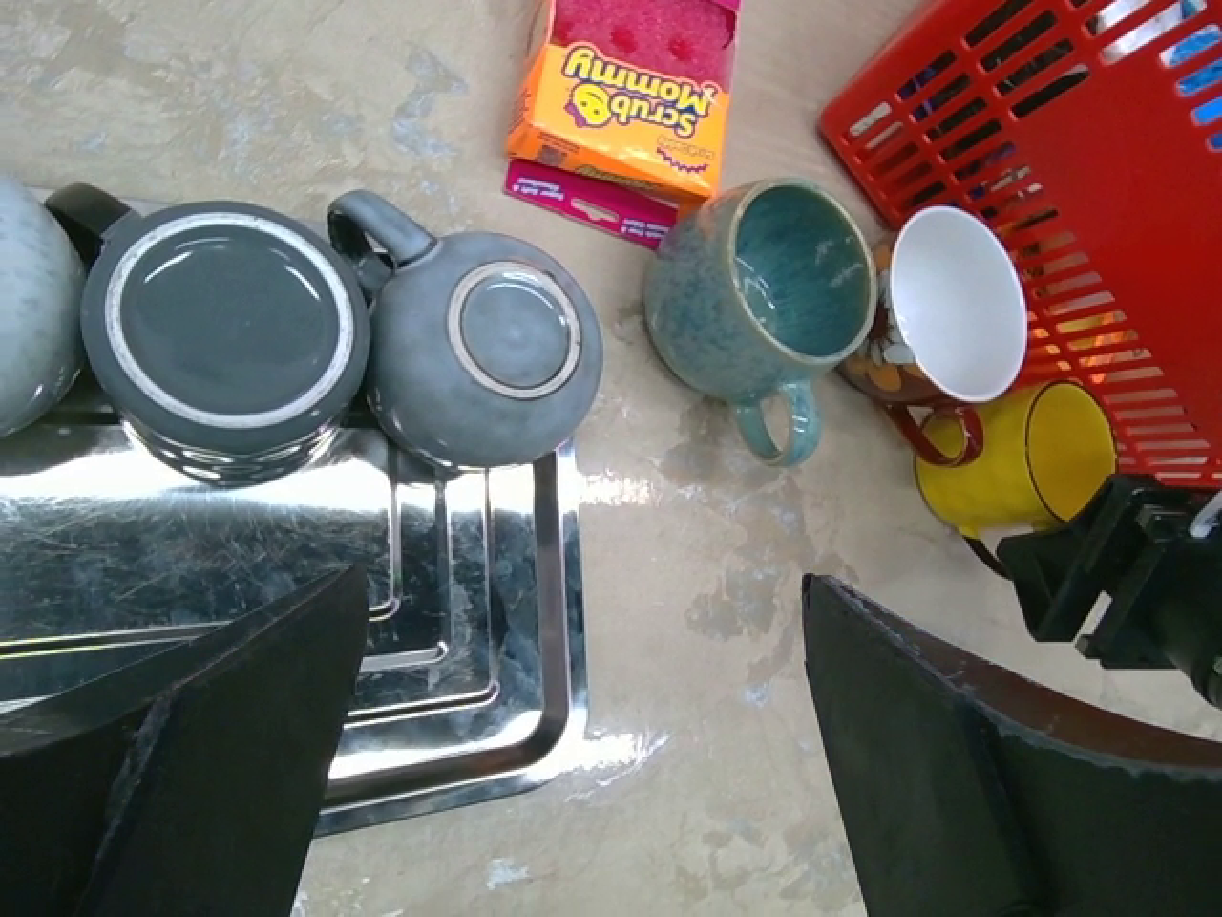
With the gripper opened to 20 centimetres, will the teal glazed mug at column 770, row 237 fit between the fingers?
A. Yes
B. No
A
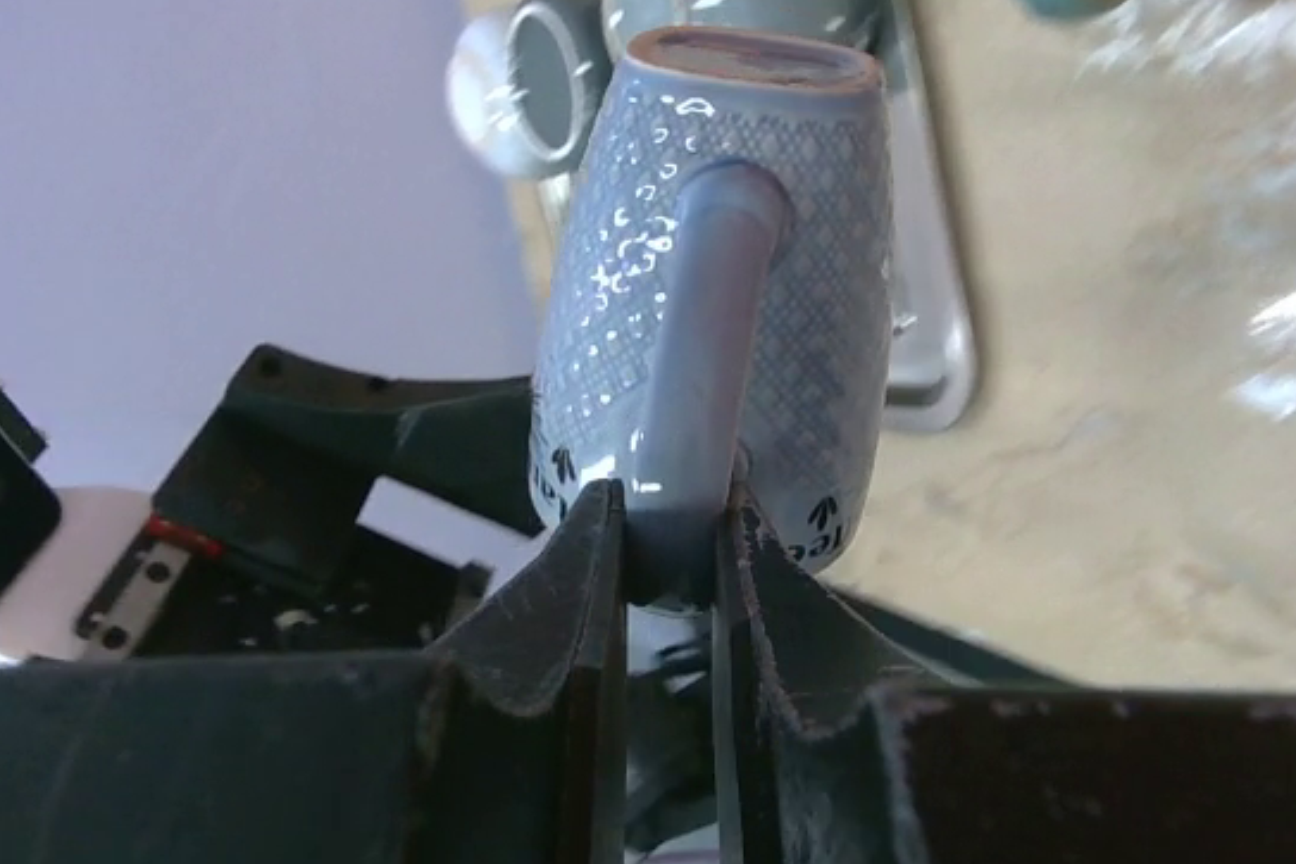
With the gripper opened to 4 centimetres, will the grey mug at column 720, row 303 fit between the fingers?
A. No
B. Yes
A
